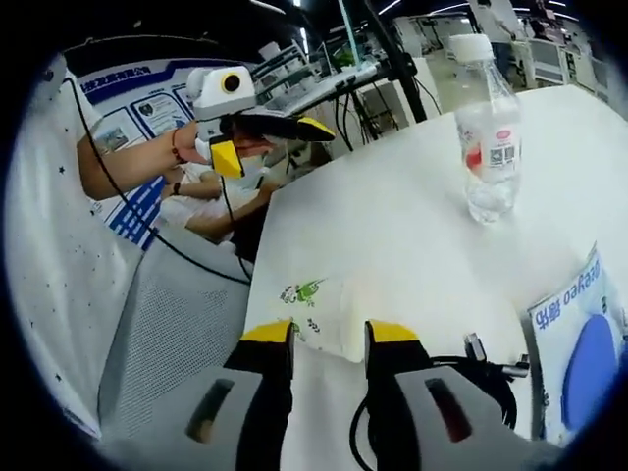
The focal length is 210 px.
**Tell me the distance between the camera and the surface at x=404, y=379. Answer in cm.**
5.4

**What's the range from the camera to the surface at x=452, y=214, in cm?**
19.8

**Can you measure the surface at x=307, y=241 to the surface at x=218, y=206, in cm?**
80.2

**If I'm looking through this camera, how far away is the surface at x=218, y=206, in cm?**
90.8

